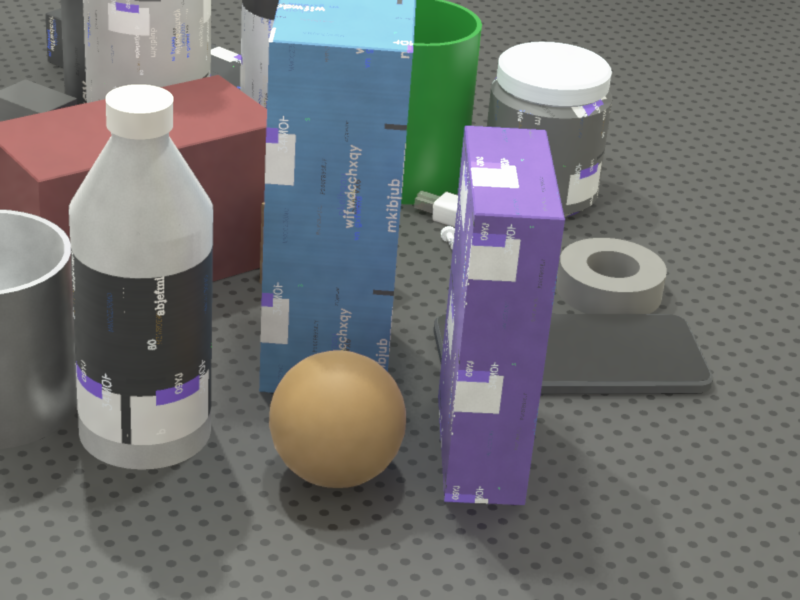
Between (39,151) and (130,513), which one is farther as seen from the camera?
(39,151)

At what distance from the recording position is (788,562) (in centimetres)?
76.6

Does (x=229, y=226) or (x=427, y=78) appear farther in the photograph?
(x=427, y=78)

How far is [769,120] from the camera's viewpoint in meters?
1.198

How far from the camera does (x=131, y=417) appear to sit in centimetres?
77.6

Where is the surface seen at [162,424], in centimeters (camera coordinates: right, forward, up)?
(-11.5, 78.1, -6.1)

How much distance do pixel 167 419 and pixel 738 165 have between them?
1.698 ft

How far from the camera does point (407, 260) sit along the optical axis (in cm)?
98.5

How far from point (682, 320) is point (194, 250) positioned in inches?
12.67

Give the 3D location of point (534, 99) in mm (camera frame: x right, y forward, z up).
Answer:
(84, 999, 125)

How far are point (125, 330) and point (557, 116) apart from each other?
0.360 metres

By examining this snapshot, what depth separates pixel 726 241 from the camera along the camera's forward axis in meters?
1.034

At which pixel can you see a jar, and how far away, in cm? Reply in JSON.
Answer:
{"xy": [558, 107], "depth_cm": 100.1}

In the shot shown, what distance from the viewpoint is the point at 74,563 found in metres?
0.731

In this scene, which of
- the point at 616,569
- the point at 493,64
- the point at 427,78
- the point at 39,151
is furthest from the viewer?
the point at 493,64

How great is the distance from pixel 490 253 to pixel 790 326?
306 millimetres

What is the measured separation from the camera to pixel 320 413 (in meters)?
0.751

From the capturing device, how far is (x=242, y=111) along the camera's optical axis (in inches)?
36.63
